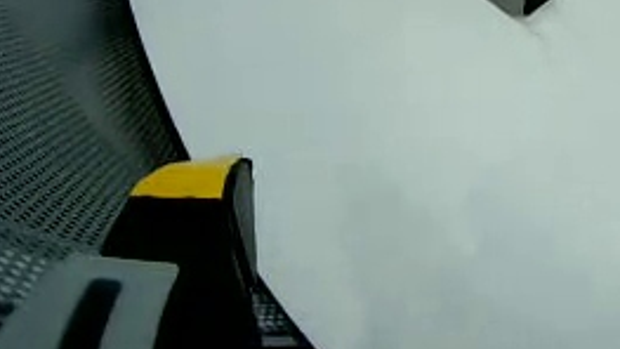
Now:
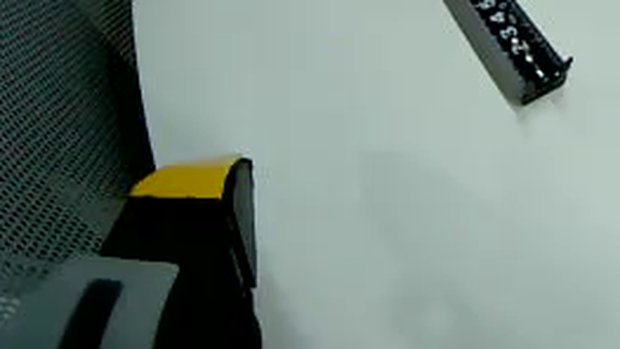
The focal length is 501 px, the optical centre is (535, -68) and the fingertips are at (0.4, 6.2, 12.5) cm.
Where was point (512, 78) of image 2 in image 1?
out of view
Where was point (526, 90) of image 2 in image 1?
[523, 1]
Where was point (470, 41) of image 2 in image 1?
out of view
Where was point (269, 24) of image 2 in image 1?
[277, 10]
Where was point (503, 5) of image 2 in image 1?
out of view
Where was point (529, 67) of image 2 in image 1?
out of view
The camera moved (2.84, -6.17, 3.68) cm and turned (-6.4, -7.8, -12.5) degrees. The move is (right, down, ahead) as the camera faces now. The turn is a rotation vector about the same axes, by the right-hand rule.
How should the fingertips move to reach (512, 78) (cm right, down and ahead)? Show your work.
Match in image 1: out of view, so can't triangulate
Depth by eye ≈ 22.3 cm
Right of the camera ≈ -1.1 cm
Down from the camera ≈ 6.7 cm
Offset = (right, down, depth) - fingertips = (-1.1, 6.7, 22.3) - (0.4, 6.2, 12.5) = (-1.5, 0.5, 9.8) cm
Would the fingertips close on that exact spot? no
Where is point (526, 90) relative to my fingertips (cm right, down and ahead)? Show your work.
Match in image 1: (523, 1)
Lens distortion: small
Without the rotation = (523, 1) rotated by (6.4, 7.8, 12.5) degrees = (582, -52)
Parallax in y = -52 - 90 = -142 px
Pixels from centre = -52 - (-68) = 16 px
Depth = (focal length · move down - pixels from centre · move ahead) / parallax = (501 · (-6.17) - 16 · 3.68) / (-142) = (-3091.17 - 58.88) / (-142) = -3150.05 / (-142) = 22.2 cm
Right of the camera ≈ -0.4 cm
Down from the camera ≈ 7.2 cm
Offset = (right, down, depth) - fingertips = (-0.4, 7.2, 22.2) - (0.4, 6.2, 12.5) = (-0.8, 1.0, 9.7) cm
Would the fingertips close on that exact spot? no
